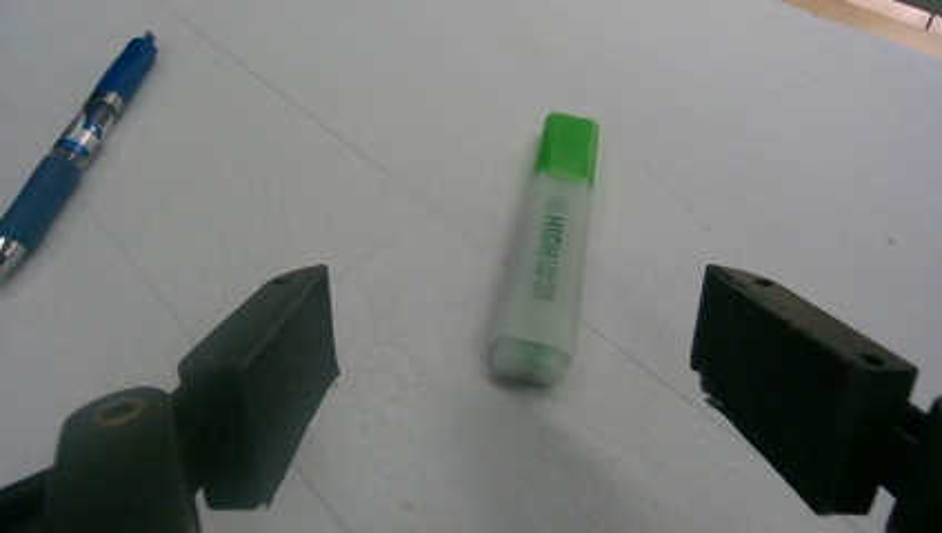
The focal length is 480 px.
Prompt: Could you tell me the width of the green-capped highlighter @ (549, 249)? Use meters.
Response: Approx. 0.026 m.

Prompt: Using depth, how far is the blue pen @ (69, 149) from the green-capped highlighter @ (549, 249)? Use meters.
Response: Approx. 0.184 m.

